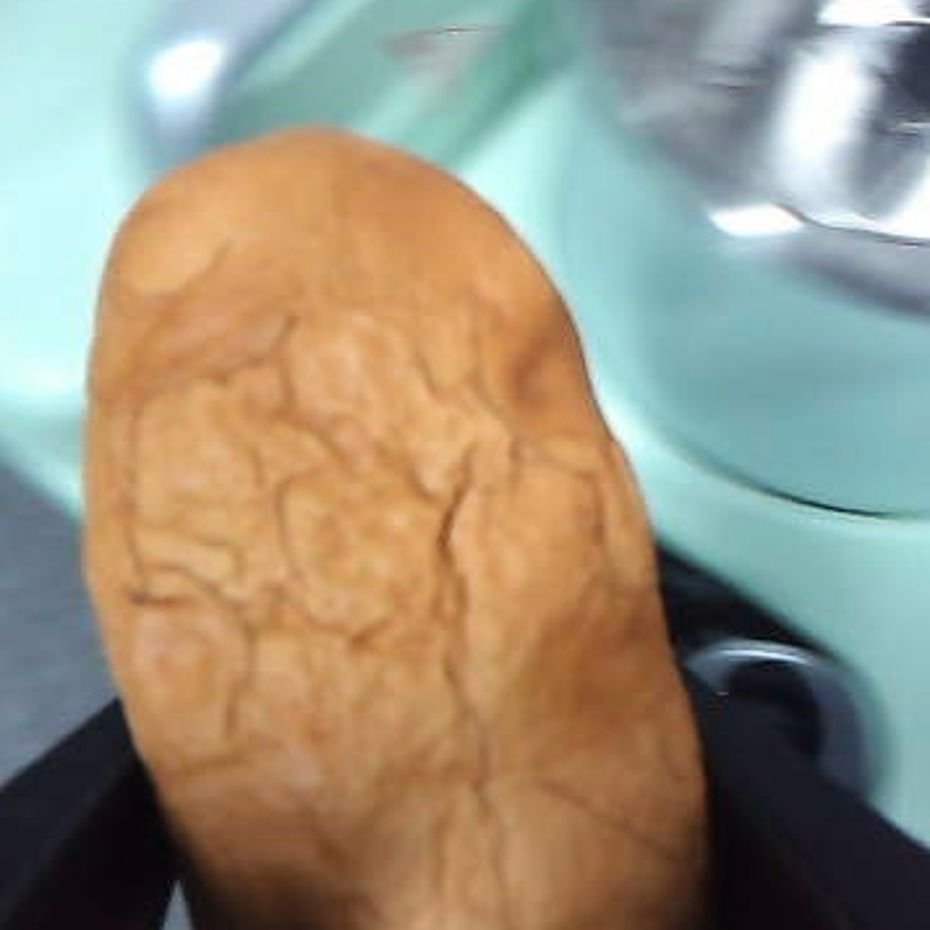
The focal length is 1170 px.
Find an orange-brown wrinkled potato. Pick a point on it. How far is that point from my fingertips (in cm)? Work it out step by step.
Where the fingertips would meet: pixel (424, 700), depth ~ 12.3 cm
Orange-brown wrinkled potato: pixel (374, 562), depth ~ 9.4 cm
Forward = object depth - fingertip depth = 9.4 - 12.3 = -2.9 cm
Right of the fingertips ~ -0.4 cm
Down from the fingertips ~ -1.8 cm
Straight-line distance = sqrt(forward**2 + right**2 + down**2) = sqrt((-2.9)**2 + (-0.4)**2 + (-1.8)**2) = 3.4 cm
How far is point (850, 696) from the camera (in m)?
0.225
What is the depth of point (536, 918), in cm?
8.9
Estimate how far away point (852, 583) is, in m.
0.240
